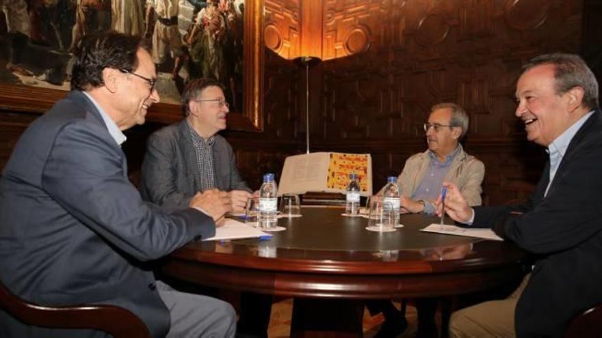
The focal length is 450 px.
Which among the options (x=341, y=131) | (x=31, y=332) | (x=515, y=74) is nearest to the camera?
(x=31, y=332)

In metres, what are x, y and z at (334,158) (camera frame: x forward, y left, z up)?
(3.46, -0.26, 0.08)

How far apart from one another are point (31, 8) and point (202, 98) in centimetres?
143

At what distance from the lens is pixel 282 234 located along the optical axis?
1750mm

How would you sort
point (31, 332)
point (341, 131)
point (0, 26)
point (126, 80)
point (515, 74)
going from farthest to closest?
point (341, 131), point (515, 74), point (0, 26), point (126, 80), point (31, 332)

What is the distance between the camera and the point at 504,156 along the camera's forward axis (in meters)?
4.05

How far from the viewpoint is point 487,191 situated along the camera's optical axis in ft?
13.6

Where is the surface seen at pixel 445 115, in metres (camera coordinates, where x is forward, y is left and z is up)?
(3.37, -1.09, 0.41)

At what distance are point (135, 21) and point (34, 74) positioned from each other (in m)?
0.98

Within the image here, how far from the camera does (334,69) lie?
5.35 meters

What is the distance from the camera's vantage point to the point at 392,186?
2.32m

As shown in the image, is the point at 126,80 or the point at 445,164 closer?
the point at 126,80

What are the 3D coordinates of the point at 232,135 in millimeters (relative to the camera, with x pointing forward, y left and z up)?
(4773, 737, 359)

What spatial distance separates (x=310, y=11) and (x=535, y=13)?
2.57m

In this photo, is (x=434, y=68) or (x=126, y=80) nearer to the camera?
(x=126, y=80)

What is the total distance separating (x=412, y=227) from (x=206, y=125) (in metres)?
1.66

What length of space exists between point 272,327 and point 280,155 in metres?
2.32

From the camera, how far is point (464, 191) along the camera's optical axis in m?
3.06

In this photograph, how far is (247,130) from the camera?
486 cm

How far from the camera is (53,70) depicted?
3.34 meters

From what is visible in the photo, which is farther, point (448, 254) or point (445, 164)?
point (445, 164)

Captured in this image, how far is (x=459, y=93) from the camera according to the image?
14.1ft

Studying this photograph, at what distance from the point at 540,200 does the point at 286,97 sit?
375 cm
